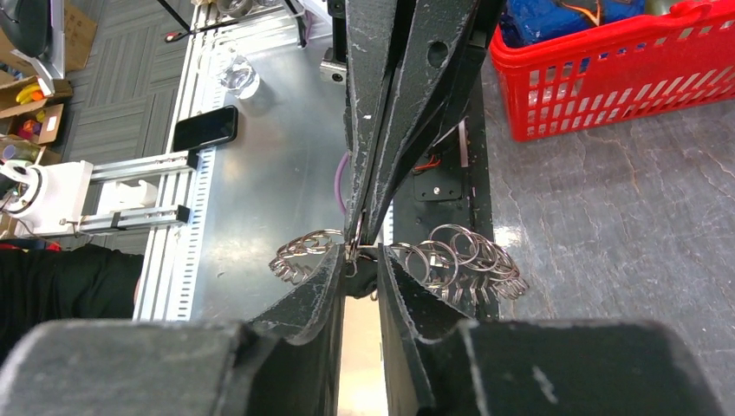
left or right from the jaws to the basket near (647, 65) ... Right.
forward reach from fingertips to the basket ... 10.2 in.
